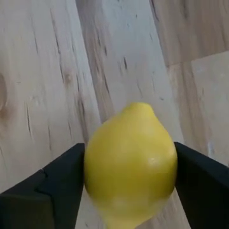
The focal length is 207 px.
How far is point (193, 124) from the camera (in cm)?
11.5
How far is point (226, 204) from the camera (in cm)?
6.1
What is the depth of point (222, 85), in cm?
11.4
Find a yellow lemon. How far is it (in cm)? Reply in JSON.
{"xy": [130, 162], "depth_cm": 8.1}
